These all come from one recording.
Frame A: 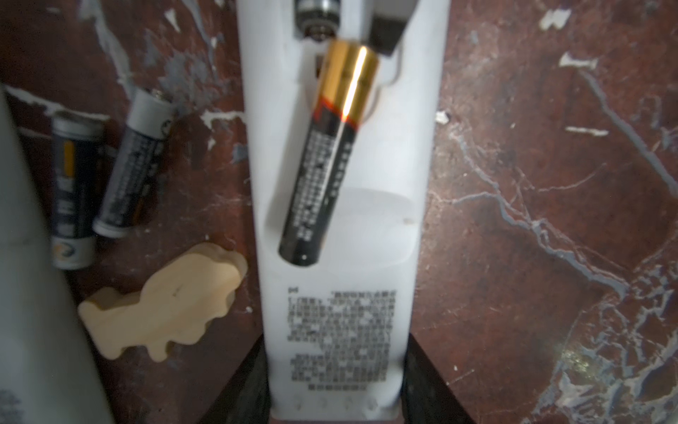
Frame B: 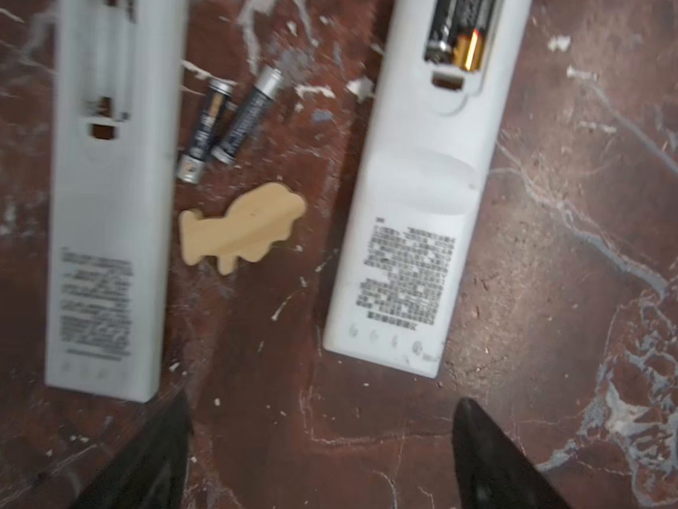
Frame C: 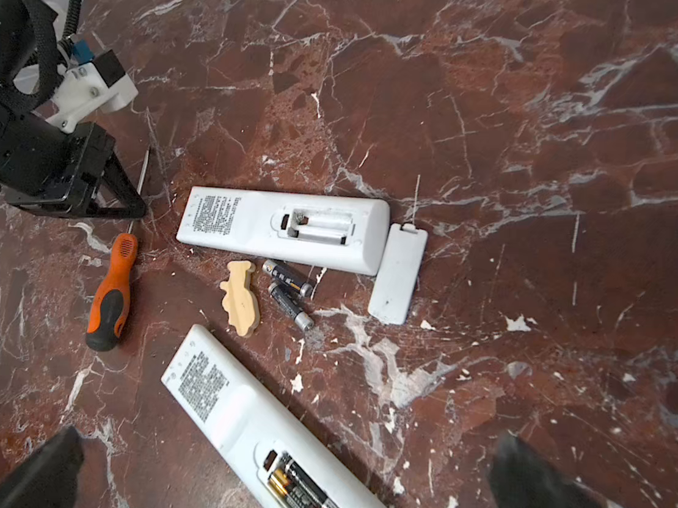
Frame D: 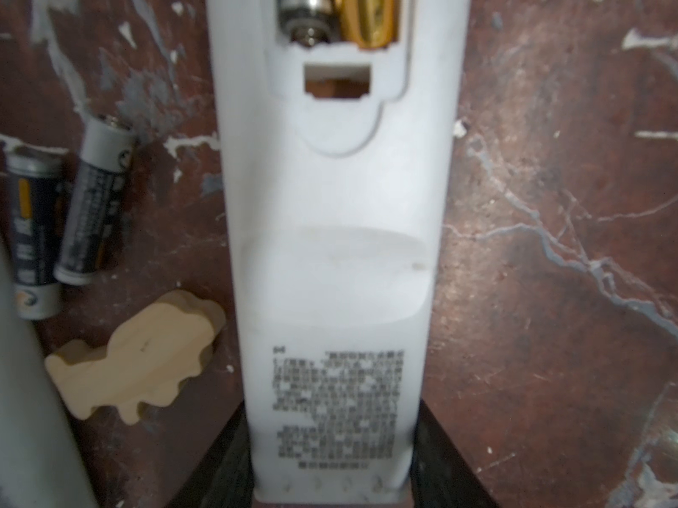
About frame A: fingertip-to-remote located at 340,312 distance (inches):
1.3
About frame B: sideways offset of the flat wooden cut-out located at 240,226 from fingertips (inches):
left: 1.3
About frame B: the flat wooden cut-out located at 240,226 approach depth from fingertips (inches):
3.4
